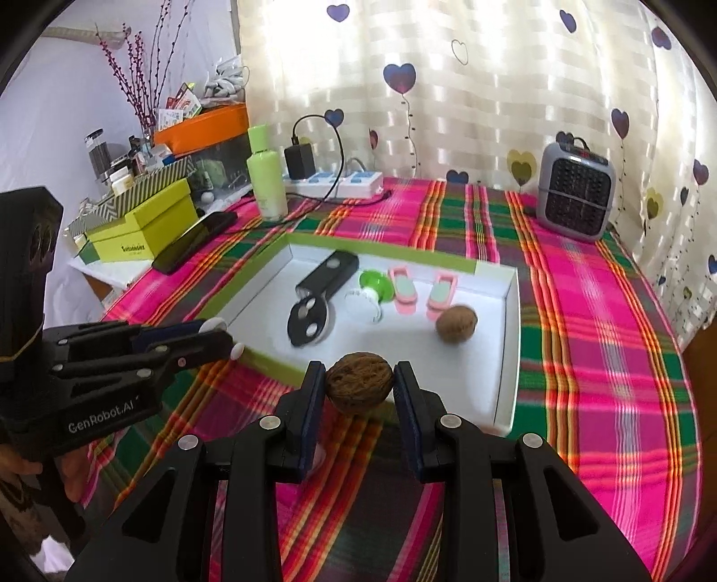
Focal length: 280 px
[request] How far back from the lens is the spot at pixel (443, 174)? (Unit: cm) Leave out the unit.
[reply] 48.0
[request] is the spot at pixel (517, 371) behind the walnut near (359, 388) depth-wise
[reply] yep
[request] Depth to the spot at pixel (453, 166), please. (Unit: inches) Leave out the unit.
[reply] 18.4
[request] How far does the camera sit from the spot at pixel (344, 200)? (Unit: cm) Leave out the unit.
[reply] 43.3
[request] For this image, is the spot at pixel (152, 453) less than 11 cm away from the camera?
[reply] nope
